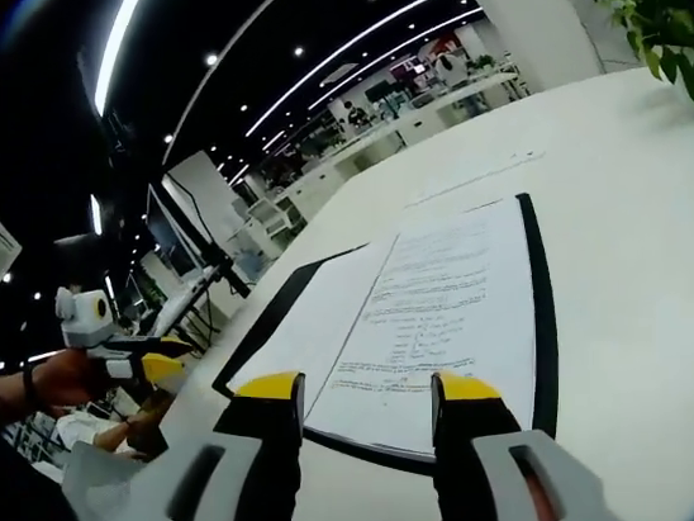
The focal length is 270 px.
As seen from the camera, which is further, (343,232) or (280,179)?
(280,179)

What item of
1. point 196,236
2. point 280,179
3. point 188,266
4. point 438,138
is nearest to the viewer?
point 188,266

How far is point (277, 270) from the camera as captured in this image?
69.9cm

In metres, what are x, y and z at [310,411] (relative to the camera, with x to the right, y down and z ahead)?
(-0.035, 0.139, 0.219)

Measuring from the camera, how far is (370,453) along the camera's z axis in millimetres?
161

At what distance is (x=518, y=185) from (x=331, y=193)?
99.20 inches

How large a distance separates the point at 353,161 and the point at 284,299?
2.863 meters

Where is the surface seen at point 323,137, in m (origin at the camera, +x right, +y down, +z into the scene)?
(-0.505, -2.520, 5.085)

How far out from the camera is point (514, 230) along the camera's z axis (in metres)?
0.240

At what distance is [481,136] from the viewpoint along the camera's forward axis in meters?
0.587

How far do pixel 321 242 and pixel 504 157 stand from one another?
0.455 m

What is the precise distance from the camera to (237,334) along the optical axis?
0.520 meters

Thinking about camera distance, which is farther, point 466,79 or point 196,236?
point 466,79

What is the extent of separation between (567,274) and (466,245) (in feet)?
0.403

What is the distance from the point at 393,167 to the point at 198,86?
318.9 centimetres

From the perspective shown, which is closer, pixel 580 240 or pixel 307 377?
pixel 580 240

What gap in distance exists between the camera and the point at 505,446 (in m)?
0.050

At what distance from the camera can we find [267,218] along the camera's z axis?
3.362 m

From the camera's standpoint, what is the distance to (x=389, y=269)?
1.108ft

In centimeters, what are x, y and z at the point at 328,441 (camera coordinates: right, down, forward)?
(-1.8, 15.4, 19.0)

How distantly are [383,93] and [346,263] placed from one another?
18.411 feet

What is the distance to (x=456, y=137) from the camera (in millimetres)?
712

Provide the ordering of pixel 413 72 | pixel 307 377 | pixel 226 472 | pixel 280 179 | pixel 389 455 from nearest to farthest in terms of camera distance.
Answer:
pixel 226 472 → pixel 389 455 → pixel 307 377 → pixel 413 72 → pixel 280 179
